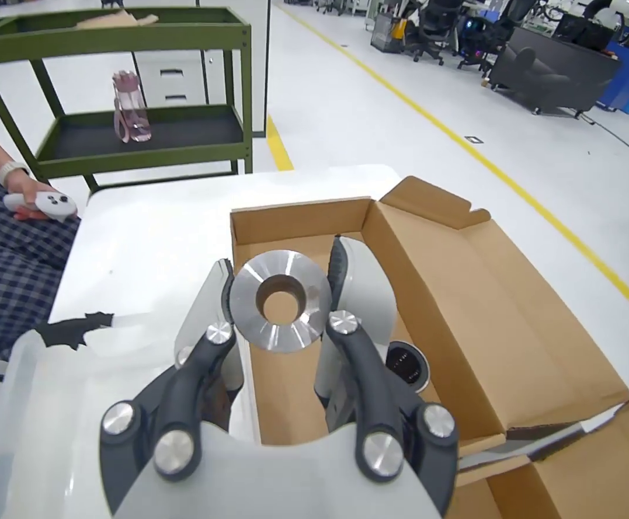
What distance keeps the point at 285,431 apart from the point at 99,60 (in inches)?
152.44

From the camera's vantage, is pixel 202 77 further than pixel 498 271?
Yes

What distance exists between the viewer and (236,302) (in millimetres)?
102

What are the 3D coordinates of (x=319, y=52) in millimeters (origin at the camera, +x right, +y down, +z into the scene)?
(59, -2668, 3515)

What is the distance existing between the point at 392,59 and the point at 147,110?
381.8 centimetres

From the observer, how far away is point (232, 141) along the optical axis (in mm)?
978

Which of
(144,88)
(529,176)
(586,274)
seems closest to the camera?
(586,274)

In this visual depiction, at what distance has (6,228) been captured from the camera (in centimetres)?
47.5

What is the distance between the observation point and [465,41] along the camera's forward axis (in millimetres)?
3856

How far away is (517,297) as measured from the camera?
439mm

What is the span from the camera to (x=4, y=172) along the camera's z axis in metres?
0.482

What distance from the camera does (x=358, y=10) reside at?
511.0cm

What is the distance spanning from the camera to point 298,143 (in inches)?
75.56

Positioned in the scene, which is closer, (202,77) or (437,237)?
(437,237)

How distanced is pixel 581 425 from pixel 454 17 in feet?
15.395

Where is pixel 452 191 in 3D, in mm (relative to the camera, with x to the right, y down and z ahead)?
(830, -416, 1742)

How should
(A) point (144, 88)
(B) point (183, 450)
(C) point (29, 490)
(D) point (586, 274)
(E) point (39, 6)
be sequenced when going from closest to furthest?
(B) point (183, 450)
(C) point (29, 490)
(D) point (586, 274)
(A) point (144, 88)
(E) point (39, 6)

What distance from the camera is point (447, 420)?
7.1 centimetres

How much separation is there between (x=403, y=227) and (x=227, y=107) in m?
1.041

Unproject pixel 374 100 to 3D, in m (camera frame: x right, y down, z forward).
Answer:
(0.551, -1.487, 2.619)

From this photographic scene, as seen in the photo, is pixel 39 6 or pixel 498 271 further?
pixel 39 6

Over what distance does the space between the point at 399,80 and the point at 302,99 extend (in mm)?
1381

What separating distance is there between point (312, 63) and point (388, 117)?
4.699 feet
